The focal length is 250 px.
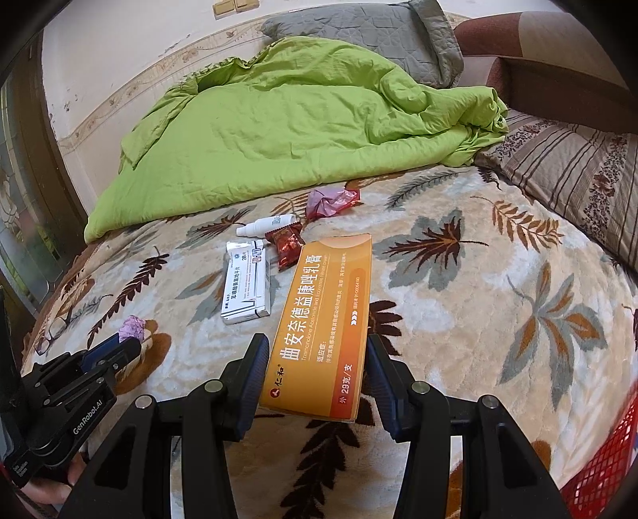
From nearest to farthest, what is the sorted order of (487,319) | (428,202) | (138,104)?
(487,319), (428,202), (138,104)

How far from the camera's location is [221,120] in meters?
0.514

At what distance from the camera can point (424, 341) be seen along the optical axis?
18.2cm

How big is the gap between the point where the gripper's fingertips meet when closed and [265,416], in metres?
0.083

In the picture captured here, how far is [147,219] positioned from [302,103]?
1.644 feet

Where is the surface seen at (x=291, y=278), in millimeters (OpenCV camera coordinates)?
(-26, 3, 280)

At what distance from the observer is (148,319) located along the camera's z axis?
27.1 centimetres

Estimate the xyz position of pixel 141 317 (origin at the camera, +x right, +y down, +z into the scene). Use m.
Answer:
(-0.241, 0.057, 0.275)

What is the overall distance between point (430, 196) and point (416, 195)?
0.028 meters

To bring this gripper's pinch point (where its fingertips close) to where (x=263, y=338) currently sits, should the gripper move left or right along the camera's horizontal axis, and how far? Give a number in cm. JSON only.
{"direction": "left", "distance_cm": 2.6}

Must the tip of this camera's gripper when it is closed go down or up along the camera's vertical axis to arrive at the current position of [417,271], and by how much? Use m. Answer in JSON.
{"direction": "up", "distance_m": 0.042}

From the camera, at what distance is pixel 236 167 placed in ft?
1.627

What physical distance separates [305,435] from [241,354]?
97mm

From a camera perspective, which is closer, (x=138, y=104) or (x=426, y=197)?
(x=426, y=197)

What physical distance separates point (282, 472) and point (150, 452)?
0.381ft

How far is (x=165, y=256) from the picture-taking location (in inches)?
15.25

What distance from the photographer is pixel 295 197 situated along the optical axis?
1.494 ft

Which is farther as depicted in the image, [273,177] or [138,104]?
[138,104]

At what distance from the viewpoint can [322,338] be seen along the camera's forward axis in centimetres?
11.4

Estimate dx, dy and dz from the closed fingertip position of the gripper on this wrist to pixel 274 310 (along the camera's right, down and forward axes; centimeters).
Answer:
(-4.3, -0.1, 11.9)

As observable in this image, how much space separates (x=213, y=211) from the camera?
51.2 centimetres

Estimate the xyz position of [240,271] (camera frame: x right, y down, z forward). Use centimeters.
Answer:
(-9.1, -0.6, 29.2)

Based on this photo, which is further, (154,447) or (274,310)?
(274,310)

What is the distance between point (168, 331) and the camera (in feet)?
0.814

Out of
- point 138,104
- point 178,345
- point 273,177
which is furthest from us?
point 138,104

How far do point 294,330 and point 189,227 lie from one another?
45.5 cm

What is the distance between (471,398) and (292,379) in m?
0.132
